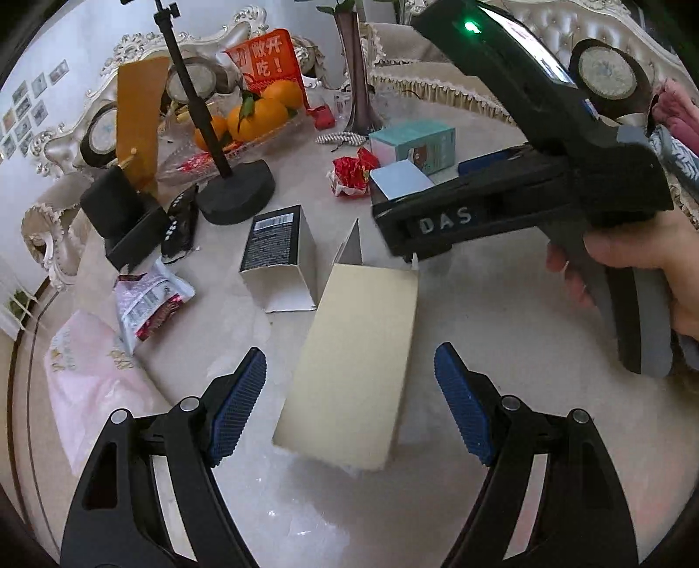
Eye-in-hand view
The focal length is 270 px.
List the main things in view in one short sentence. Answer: In view are a beige box, a black-and-white carton, oranges, snack packets, a teal box, a black stand, a vase, and a hand holding a black device marked DAS.
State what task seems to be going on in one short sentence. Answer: A hand-held gripper seems to be positioned to pick up an open beige box, while another hand-held device is held nearby.
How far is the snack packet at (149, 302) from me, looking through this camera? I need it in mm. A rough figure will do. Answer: 178
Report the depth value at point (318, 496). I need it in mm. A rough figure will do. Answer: 109
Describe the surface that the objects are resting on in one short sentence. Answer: The objects are on a pale, smooth tabletop that looks like marble.
